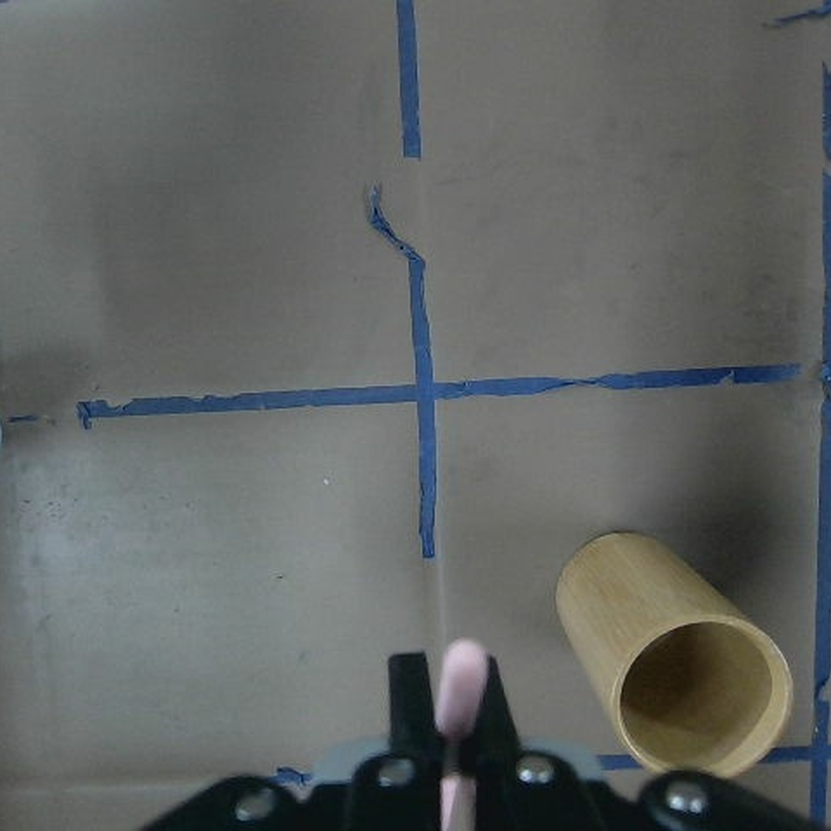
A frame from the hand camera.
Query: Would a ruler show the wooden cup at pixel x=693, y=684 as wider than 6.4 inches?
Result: no
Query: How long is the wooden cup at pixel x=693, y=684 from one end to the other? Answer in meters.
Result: 0.143 meters
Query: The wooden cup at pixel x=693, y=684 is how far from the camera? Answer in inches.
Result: 17.0 inches
